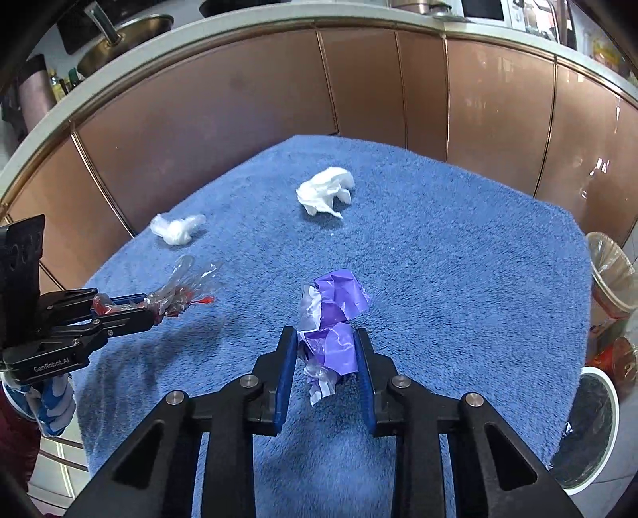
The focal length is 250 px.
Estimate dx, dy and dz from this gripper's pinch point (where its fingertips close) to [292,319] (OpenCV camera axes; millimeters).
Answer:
(-26, 1, 60)

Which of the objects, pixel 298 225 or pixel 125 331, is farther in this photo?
pixel 298 225

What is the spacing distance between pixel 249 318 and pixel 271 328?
0.02m

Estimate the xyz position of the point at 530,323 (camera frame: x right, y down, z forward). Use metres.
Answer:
(0.163, 0.041, 0.140)

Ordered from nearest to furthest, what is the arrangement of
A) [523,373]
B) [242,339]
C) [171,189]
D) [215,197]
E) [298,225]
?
[523,373]
[242,339]
[298,225]
[215,197]
[171,189]

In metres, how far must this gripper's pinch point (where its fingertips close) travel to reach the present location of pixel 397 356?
0.06

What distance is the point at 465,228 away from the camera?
0.22m

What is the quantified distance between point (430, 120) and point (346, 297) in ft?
3.14

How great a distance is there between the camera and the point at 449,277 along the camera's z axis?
186mm

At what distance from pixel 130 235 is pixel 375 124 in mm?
720

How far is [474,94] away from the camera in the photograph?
2.042 feet

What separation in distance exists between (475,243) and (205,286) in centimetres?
24.2

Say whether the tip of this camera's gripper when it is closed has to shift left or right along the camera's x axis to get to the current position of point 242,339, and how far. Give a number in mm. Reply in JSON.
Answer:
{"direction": "left", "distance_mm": 67}

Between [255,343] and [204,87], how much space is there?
48.2 centimetres

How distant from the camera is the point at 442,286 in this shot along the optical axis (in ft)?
0.60

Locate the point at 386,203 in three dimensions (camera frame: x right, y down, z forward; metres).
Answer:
(0.070, -0.076, 0.263)

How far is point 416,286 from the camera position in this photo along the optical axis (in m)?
0.19

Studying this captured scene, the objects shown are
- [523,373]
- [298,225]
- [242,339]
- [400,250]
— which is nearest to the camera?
[523,373]

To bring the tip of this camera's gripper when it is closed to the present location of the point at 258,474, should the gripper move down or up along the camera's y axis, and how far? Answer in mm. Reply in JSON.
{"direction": "down", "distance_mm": 94}

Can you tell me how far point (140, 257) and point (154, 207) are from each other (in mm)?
182

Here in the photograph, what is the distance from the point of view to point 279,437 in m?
0.13

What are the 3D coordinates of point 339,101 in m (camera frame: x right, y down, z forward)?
(0.039, -0.444, 0.533)

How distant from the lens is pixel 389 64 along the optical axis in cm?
52.1

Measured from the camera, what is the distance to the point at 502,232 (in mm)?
204

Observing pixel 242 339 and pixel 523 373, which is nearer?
pixel 523 373

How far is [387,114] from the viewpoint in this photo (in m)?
0.64

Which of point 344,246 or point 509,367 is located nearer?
point 509,367
